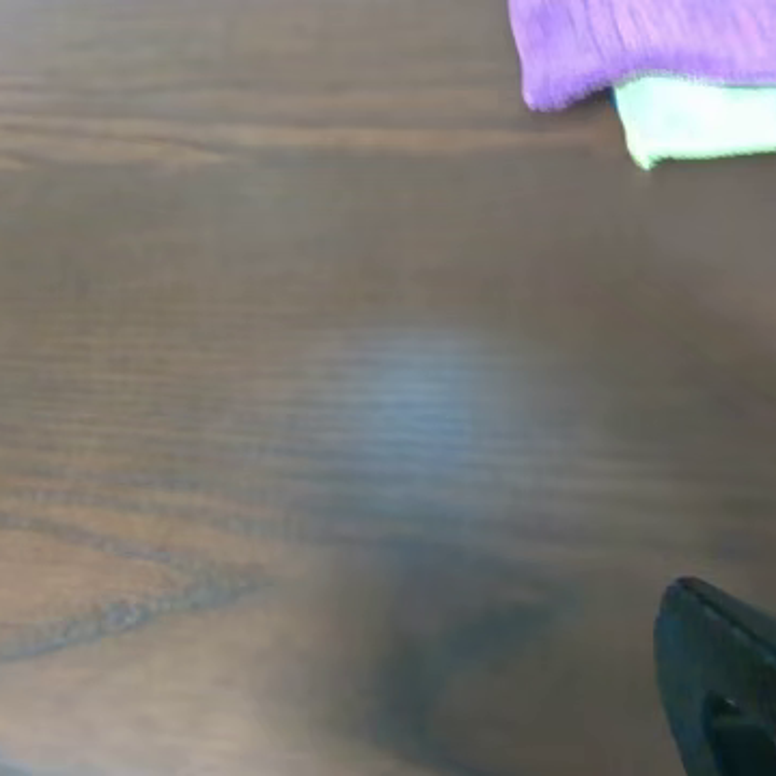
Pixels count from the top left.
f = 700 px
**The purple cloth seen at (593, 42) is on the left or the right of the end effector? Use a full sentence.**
Measured against the claw, the purple cloth seen at (593, 42) lies right.

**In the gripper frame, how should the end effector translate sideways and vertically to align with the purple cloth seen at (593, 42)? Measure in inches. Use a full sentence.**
It's 4.6 in to the right and 3.2 in up in the gripper's frame.

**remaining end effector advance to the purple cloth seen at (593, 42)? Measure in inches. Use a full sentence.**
Along the gripper's pointing direction, the purple cloth seen at (593, 42) lies ahead of the fingertips by 9.6 in.

